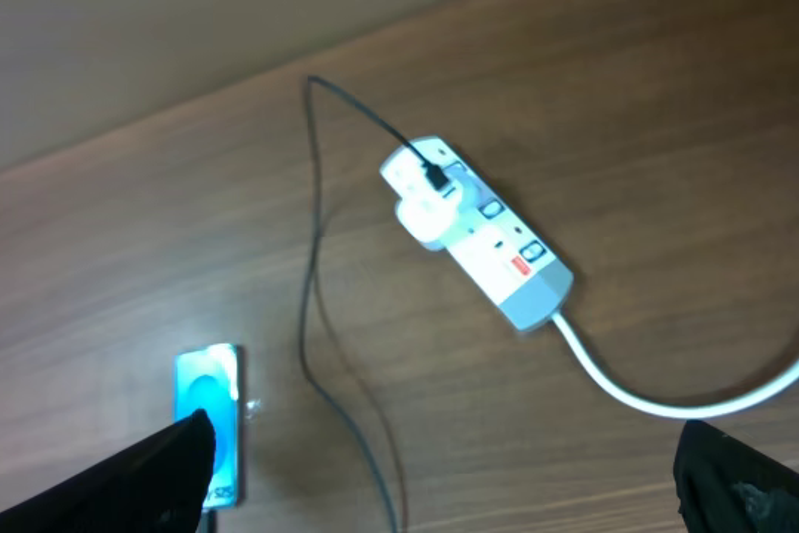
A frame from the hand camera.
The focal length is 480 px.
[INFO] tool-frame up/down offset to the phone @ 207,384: 8.8 inches down
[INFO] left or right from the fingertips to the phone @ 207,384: Left
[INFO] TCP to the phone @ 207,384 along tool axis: 11.6 inches
